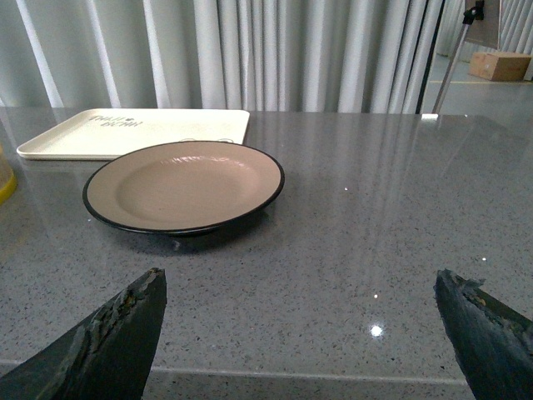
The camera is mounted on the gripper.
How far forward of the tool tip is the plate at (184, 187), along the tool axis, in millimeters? approximately 296 mm
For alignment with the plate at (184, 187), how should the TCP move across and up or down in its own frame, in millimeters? left 112 mm, down 122 mm
